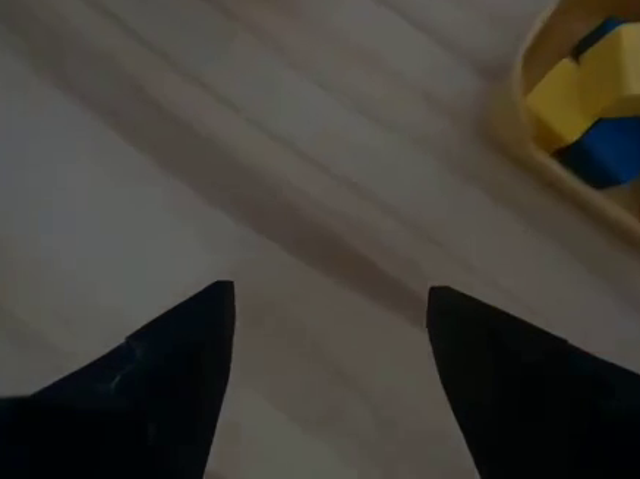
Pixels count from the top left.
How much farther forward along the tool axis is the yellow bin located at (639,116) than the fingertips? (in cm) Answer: Roughly 12 centimeters.
